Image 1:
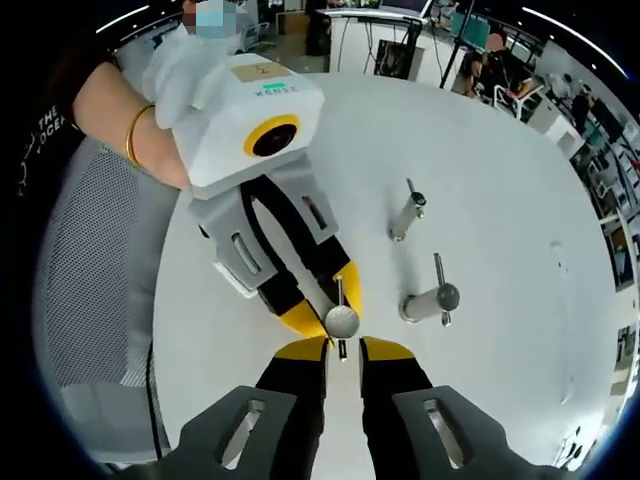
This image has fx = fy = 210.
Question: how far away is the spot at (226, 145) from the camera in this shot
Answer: 6.8 centimetres

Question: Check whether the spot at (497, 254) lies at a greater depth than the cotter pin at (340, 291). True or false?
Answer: true

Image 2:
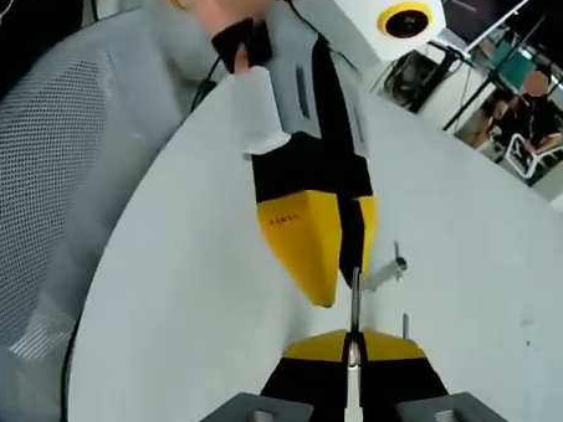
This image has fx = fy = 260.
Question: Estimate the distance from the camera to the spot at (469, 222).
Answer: 35.3 centimetres

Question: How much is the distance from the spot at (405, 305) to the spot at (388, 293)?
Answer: 2.5 centimetres

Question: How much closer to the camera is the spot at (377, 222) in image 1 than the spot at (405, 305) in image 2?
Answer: 3.7 centimetres

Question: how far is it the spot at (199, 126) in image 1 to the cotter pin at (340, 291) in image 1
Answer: 11.9 centimetres

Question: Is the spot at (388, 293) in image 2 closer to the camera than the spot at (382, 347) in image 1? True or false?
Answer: false

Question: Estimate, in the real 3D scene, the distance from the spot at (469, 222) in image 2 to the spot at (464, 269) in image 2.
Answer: 10.3 centimetres

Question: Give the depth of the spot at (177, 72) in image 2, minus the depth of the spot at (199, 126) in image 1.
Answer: 24.4 centimetres

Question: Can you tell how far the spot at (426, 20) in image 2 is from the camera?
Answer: 8.7 centimetres

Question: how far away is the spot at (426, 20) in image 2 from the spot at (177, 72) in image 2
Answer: 31.7 centimetres

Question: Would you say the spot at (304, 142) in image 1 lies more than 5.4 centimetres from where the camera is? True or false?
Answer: true

